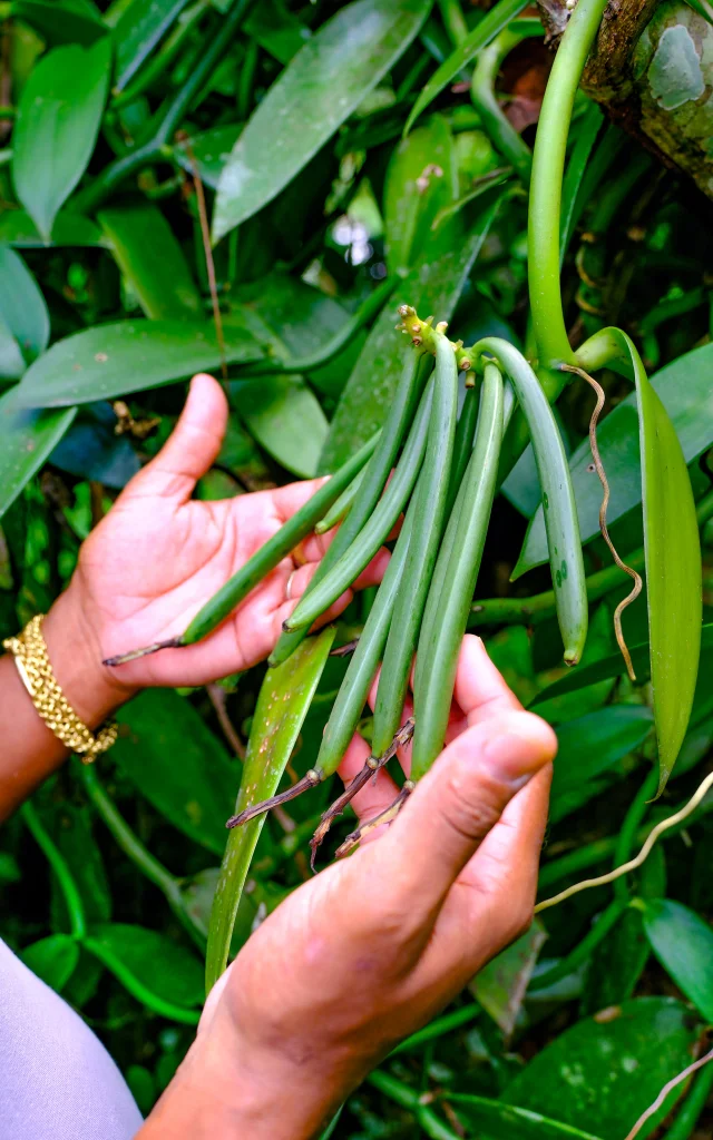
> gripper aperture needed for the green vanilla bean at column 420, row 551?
1.0 cm
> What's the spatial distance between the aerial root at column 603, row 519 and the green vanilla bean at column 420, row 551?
7.1 cm
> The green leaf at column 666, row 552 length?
16.6 cm
